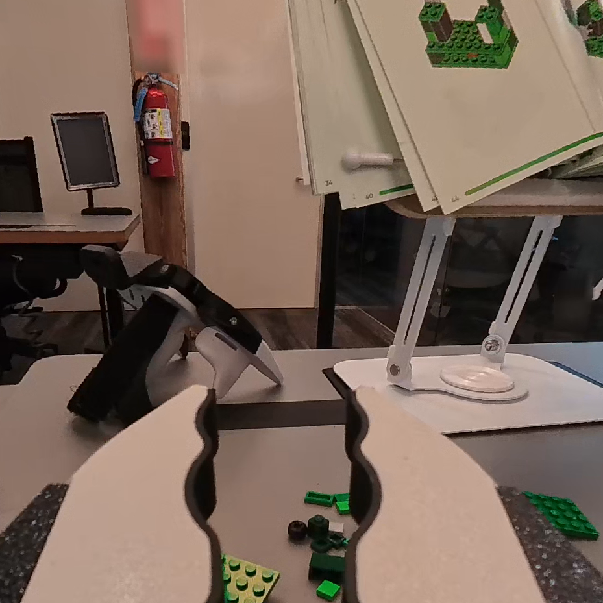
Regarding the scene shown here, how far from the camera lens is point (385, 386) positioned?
456 mm

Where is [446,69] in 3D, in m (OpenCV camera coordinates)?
(0.074, -0.111, 0.310)

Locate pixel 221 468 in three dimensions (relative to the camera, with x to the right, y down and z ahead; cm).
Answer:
(-4.9, 10.7, 31.1)

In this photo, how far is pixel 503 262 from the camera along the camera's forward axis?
338.9 cm

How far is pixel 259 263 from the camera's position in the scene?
12.975 feet

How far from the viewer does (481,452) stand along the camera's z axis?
34.9 centimetres

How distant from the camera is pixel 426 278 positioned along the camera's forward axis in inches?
16.38

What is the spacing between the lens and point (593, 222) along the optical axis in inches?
142.40

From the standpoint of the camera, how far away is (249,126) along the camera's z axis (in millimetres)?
3765

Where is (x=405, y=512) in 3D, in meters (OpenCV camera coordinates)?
(0.018, 0.036, 0.082)

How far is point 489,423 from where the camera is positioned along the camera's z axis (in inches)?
15.24

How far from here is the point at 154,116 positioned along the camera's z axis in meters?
2.251
